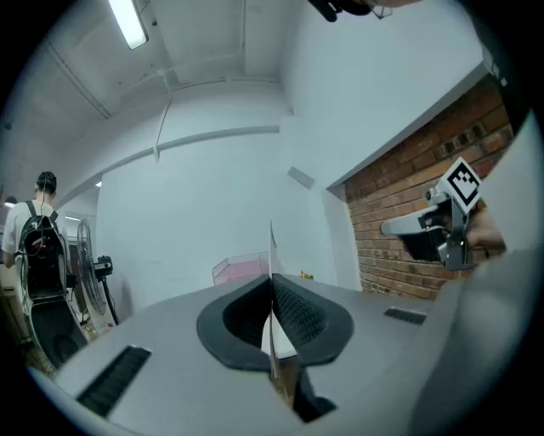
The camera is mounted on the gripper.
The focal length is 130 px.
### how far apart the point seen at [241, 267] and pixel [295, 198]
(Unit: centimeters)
66.1

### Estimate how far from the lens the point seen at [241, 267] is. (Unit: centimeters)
83.3

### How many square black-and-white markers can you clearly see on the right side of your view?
There is one square black-and-white marker on the right.

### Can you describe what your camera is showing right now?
A fisheye view of a white-walled room shows dark gripper fingers over a pale surface with a thin upright item between them, a person at the left, and a brick wall and another handheld device at the right.

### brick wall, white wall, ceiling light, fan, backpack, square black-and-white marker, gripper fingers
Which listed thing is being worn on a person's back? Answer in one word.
Backpack

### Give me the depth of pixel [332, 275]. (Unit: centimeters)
82.1

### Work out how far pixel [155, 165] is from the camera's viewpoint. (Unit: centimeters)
93.6

